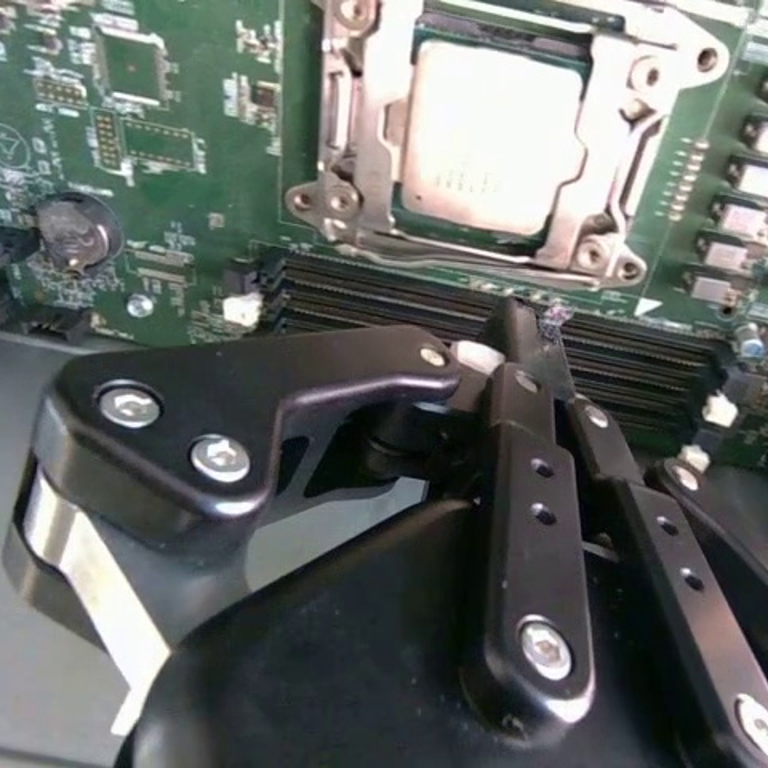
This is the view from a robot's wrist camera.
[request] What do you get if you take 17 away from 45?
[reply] Taking 17 away from 45 leaves 28.
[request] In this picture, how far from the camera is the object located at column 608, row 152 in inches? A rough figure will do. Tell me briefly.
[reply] 6 inches from the camera.
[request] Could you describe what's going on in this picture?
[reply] A black mechanical gripper with jointed fingers reaches over a green circuit board. The board carries a shiny square processor in a metal frame, a row of long dark slots, a round coin battery and many small components. A plain grey surface shows beside the board.
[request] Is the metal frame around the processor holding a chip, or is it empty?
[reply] It is holding a chip.
